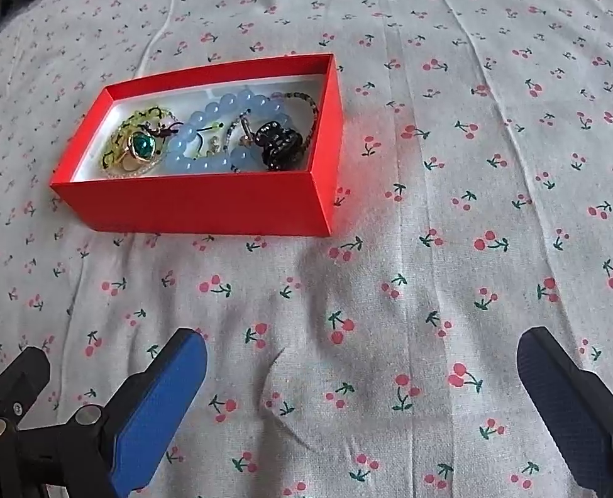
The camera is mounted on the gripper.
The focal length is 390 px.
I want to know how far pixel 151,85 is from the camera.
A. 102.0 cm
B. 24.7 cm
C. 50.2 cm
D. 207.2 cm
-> B
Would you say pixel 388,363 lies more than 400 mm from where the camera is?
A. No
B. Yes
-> A
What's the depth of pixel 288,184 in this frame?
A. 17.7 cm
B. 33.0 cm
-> A
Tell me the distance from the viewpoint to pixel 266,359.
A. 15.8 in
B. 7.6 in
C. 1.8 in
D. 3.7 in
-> B
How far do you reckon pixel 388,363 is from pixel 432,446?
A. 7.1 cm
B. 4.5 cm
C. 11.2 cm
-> B
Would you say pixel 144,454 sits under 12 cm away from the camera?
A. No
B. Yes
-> B
